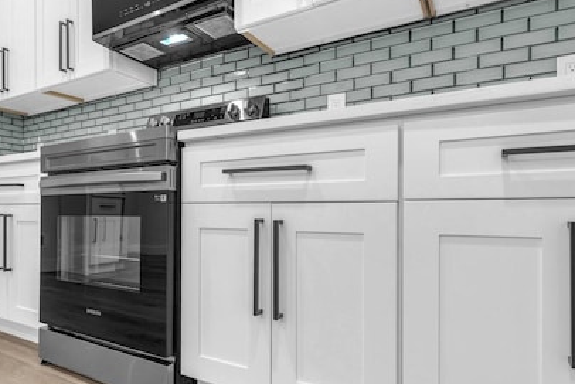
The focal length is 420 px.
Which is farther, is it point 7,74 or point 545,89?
point 7,74

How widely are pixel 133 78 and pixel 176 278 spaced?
143 cm

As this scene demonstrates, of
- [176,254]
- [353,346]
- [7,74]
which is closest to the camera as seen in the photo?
[353,346]

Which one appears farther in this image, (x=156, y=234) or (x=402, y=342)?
(x=156, y=234)

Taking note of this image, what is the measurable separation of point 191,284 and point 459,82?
1.28m

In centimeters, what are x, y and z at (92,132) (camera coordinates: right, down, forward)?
(-135, -41, 287)

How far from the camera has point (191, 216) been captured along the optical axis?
4.89 ft

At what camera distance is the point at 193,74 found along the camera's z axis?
2356 mm

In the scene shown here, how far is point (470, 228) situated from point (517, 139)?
23cm

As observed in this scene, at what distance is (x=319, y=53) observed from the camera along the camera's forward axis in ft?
6.58

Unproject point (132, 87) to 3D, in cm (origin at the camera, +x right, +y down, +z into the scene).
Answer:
(-95, -63, 255)

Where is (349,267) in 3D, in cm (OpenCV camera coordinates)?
(17, 21, 118)

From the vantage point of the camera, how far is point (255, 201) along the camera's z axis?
136cm

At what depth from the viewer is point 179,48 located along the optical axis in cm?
225

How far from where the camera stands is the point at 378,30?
1.86 meters

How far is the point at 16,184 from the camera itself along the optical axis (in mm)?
2151

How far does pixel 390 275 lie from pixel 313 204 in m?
0.30

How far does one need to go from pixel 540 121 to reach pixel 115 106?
2.46 m

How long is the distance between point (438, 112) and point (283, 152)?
0.45 m

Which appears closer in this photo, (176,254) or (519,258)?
(519,258)

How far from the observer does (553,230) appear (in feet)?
3.16

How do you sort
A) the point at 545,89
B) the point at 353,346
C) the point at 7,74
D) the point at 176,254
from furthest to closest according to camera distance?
1. the point at 7,74
2. the point at 176,254
3. the point at 353,346
4. the point at 545,89

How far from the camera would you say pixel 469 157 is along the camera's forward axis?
1.06 m
